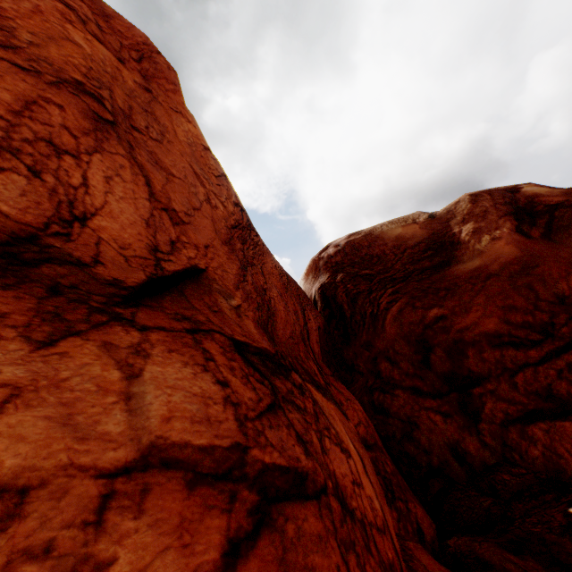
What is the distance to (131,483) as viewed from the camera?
1.92 m

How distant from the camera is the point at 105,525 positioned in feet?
5.49

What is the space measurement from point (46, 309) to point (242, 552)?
284cm

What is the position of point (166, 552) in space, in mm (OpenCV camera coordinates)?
(-712, 1591, 1706)

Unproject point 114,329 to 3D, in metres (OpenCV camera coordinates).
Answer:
(-1.88, 0.48, 3.14)

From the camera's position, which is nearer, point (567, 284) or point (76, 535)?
point (76, 535)

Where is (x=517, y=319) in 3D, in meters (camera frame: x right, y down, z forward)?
(6.85, 0.99, 8.48)

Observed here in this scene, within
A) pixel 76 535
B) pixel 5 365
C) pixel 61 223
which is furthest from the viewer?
pixel 61 223

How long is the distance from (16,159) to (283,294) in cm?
651

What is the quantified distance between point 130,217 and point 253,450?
4296mm

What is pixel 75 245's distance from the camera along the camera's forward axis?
3922 millimetres

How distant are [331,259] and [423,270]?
4.35 m

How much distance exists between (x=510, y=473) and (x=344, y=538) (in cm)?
734

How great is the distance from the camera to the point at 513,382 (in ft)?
26.2

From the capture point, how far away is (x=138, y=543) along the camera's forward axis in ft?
5.51

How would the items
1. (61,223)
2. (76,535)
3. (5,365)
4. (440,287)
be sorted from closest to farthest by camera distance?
(76,535) < (5,365) < (61,223) < (440,287)

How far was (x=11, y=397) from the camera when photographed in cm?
204

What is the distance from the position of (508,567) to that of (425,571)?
236cm

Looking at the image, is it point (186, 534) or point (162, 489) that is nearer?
point (186, 534)

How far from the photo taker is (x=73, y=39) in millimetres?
5781

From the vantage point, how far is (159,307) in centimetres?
402

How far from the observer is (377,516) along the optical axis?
4027mm

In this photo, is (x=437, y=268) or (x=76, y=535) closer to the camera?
(x=76, y=535)
